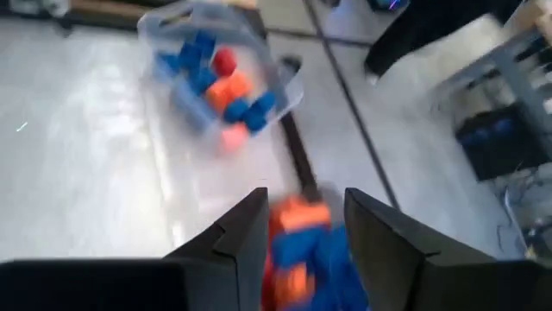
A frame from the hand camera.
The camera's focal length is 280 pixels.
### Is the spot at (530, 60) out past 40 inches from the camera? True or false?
true

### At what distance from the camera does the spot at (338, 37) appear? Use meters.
About 2.040 meters.

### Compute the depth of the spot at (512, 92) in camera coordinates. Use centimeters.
Maybe 216.0 centimeters.

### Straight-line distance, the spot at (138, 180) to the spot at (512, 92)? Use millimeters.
It comes to 2771 millimeters.

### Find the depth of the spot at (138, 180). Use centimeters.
Looks like 32.6 centimeters.

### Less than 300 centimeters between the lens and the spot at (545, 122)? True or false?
true

